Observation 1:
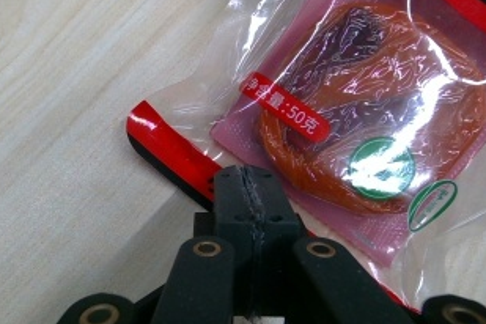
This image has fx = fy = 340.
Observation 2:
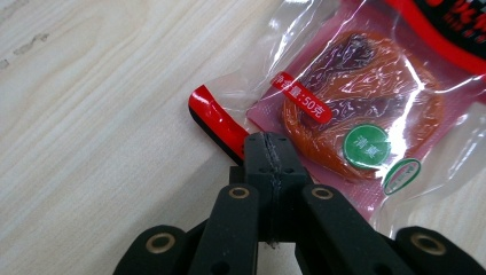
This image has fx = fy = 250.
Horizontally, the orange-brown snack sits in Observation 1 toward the right.
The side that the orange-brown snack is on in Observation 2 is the right.
